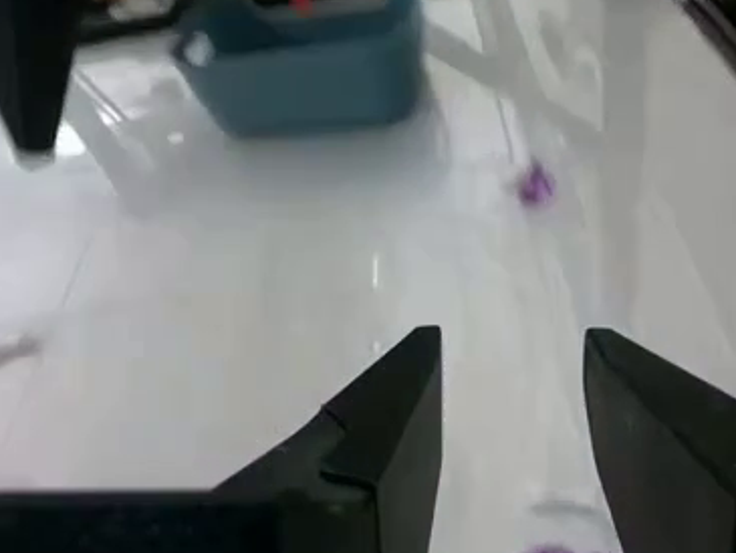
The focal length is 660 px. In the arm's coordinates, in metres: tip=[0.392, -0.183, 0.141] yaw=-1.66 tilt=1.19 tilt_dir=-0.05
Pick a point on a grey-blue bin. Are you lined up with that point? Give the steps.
Grey-blue bin: pixel (291, 73)
Spot straight below the gripper: below the image
Error right in the image ~ -0.114 m
Error up in the image ~ 0.278 m
Image right, in the arm's axes = (cos(yaw), sin(yaw)) = (cos(-1.66), sin(-1.66)) = (-0.089, -0.996)
Image up, in the arm's axes = (-sin(yaw), cos(yaw)) = (0.996, -0.089)
Move = error right * image right + error up * image up = -0.114 * (-0.089, -0.996) + 0.278 * (0.996, -0.089) = (0.287, 0.089) m
New position = tip + move = (0.392, -0.183) + (0.287, 0.089) = (0.679, -0.094) m
Length of the move = sqrt(0.287**2 + 0.089**2) = 0.300 m
Lined up (within 0.02 m)? 0.300 >= 0.02, so no
